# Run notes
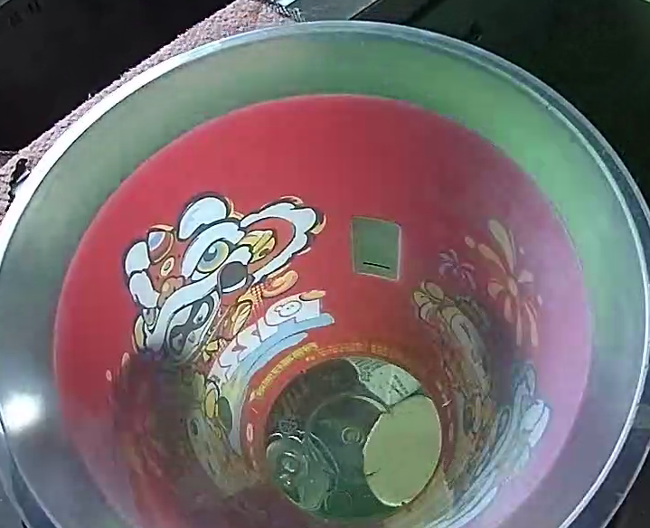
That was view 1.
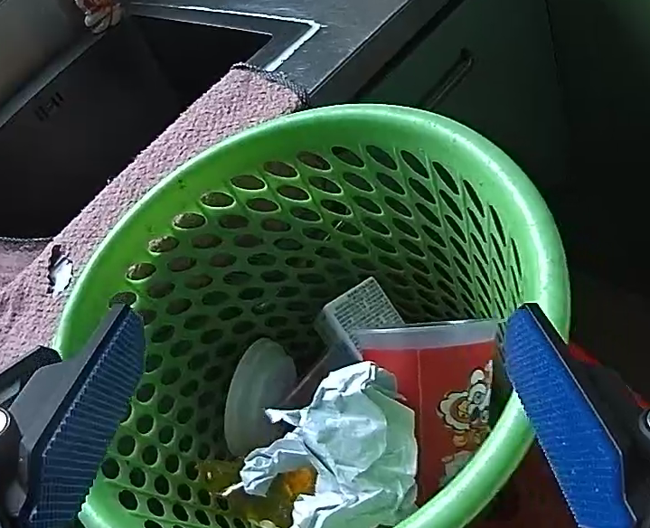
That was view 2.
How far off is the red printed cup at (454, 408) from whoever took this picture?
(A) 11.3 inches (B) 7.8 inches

(A) 11.3 inches

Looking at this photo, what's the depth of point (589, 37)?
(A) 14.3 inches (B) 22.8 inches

(B) 22.8 inches

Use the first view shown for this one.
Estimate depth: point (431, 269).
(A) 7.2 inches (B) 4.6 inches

(B) 4.6 inches

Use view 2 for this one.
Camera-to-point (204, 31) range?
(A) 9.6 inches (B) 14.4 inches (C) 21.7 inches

(C) 21.7 inches

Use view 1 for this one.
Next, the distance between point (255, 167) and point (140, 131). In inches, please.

0.9 inches.

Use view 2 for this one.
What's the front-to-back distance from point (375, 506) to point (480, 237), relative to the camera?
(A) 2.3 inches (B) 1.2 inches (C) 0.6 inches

(A) 2.3 inches

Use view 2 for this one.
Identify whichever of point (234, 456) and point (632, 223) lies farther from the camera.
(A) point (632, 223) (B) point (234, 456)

(A) point (632, 223)

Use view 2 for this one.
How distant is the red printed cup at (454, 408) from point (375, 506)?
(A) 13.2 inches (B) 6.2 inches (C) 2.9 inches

(C) 2.9 inches

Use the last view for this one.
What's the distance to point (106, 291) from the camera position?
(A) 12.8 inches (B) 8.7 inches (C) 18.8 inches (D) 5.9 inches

(A) 12.8 inches

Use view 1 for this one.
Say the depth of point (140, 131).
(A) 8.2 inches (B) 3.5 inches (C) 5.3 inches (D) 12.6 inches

(B) 3.5 inches

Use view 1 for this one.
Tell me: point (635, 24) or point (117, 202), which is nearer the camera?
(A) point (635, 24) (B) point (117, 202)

(B) point (117, 202)

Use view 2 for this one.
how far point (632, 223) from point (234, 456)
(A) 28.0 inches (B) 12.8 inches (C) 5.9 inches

(A) 28.0 inches

